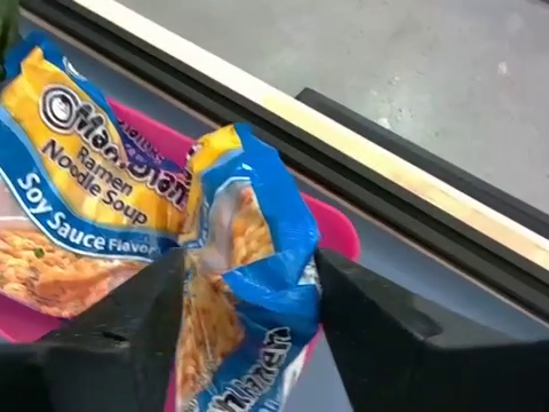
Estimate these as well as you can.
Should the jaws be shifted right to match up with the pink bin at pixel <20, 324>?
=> No
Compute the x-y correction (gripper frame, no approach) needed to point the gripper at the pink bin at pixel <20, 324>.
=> 114 mm left, then 68 mm down
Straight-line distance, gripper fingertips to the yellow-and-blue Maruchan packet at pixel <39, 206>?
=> Roughly 126 mm
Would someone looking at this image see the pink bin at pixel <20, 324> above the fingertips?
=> No
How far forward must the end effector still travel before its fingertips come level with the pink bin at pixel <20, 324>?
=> Roughly 61 mm
